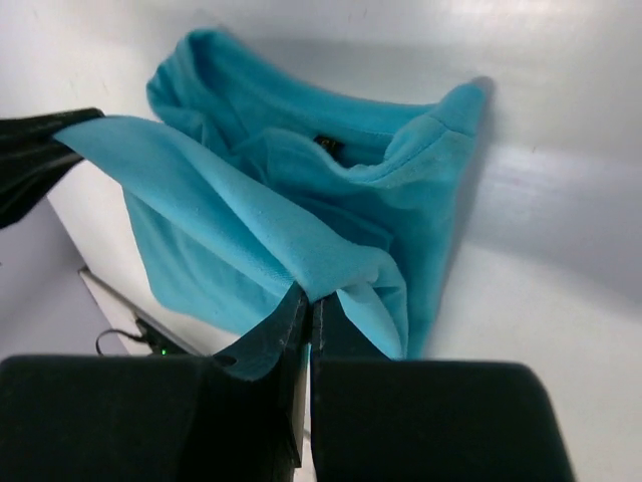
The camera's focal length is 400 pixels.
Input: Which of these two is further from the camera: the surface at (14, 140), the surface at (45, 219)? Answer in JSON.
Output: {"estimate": "surface at (45, 219)"}
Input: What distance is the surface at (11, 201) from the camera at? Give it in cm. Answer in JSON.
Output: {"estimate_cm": 20.8}
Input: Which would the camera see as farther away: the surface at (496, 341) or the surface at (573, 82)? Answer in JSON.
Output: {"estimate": "surface at (496, 341)"}
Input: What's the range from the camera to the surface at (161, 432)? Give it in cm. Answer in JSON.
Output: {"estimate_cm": 3.0}
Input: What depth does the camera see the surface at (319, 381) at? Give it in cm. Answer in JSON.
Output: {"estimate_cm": 3.3}
